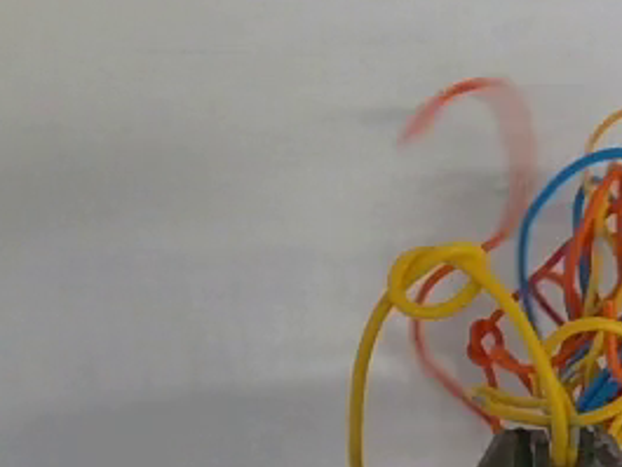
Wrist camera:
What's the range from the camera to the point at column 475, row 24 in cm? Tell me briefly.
23cm or so.
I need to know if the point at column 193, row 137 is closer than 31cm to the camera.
Yes
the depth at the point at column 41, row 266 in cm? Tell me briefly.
I'd estimate 22cm.
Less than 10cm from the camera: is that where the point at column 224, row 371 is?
No
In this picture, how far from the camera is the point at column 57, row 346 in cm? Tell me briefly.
It's 22cm away.
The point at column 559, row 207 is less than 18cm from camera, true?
No
